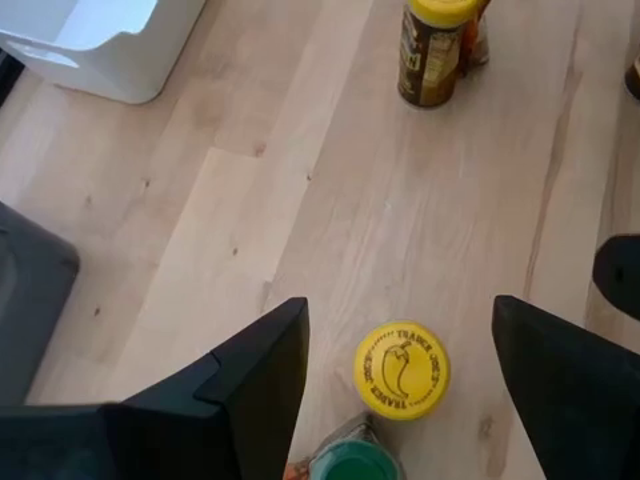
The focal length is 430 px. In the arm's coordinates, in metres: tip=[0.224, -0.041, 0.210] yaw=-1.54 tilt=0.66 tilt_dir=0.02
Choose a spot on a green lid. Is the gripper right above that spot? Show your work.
Green lid: pixel (354, 460)
Going straight down, the gripper lands at: (374, 351)
Error right in the picture ≈ -0.011 m
Error up in the picture ≈ -0.051 m
Picture right, in the arm's axes = (cos(yaw), sin(yaw)) = (cos(-1.54), sin(-1.54)) = (0.031, -1.000)
Picture up, in the arm's axes = (-sin(yaw), cos(yaw)) = (1.000, 0.031)
Move = error right × picture right + error up × picture up = -0.011 × (0.031, -1.000) + (-0.051) × (1.000, 0.031) = (-0.051, 0.009) m
New position = tip + move = (0.224, -0.041) + (-0.051, 0.009) = (0.173, -0.032) m
Length of the move = √((-0.051)² + 0.009²) = 0.052 m
Lined up (within 0.02 m)? 0.052 ≥ 0.02, so no
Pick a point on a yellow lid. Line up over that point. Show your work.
Yellow lid: pixel (400, 358)
Going straight down, the gripper lands at: (374, 351)
Error right in the picture ≈ 0.013 m
Error up in the picture ≈ -0.003 m
Picture right, in the arm's axes = (cos(yaw), sin(yaw)) = (cos(-1.54), sin(-1.54)) = (0.031, -1.000)
Picture up, in the arm's axes = (-sin(yaw), cos(yaw)) = (1.000, 0.031)
Move = error right × picture right + error up × picture up = 0.013 × (0.031, -1.000) + (-0.003) × (1.000, 0.031) = (-0.003, -0.013) m
New position = tip + move = (0.224, -0.041) + (-0.003, -0.013) = (0.221, -0.054) m
Length of the move = √((-0.003)² + (-0.013)²) = 0.013 m
Already lined up (within 0.02 m)? 0.013 < 0.02, so yes
